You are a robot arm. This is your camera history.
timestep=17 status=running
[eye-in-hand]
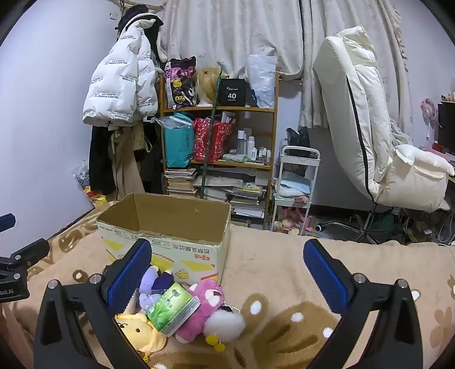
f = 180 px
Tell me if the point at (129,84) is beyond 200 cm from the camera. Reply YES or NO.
NO
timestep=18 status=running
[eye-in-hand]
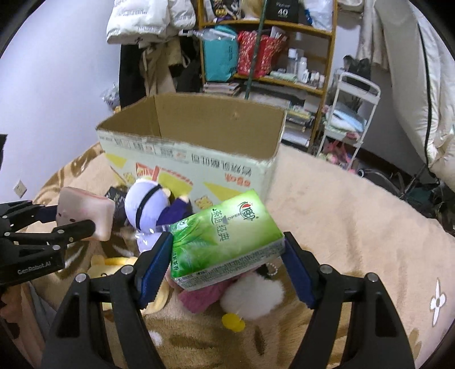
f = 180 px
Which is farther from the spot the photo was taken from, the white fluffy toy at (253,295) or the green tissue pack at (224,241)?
white fluffy toy
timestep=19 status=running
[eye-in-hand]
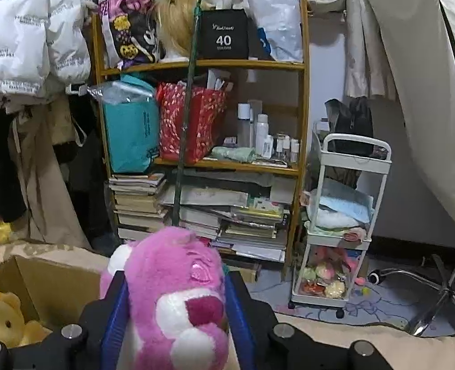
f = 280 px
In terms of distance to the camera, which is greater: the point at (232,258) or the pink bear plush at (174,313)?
point at (232,258)
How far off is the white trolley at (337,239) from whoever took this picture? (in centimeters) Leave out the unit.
72.6
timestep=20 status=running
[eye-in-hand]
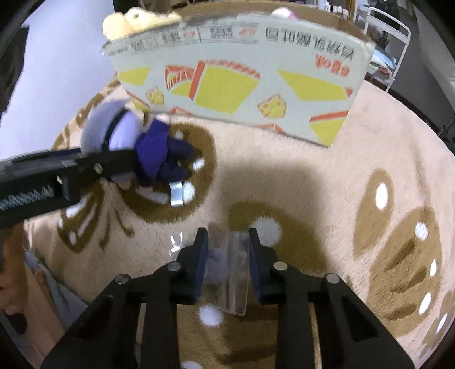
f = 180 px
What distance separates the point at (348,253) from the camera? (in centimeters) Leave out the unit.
12.3
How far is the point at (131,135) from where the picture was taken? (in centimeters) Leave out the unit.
14.0
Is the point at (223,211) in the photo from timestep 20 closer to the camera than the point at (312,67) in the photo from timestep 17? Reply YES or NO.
YES
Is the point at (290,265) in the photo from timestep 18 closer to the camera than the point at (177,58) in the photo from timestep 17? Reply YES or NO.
YES
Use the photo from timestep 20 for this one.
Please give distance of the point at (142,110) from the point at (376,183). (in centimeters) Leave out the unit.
30.9
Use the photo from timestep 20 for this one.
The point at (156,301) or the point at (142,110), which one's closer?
point at (156,301)
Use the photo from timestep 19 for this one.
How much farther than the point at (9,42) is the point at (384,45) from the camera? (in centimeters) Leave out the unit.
25.4
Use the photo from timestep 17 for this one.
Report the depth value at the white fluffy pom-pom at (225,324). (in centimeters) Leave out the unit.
19.5
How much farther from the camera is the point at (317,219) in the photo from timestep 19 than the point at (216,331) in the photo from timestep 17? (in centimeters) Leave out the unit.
56.2
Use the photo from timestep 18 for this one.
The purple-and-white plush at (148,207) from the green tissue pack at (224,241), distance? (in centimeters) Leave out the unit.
12.1
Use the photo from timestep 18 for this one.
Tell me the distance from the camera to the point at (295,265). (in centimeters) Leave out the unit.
8.4
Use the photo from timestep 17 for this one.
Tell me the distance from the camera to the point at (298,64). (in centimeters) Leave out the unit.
86.4
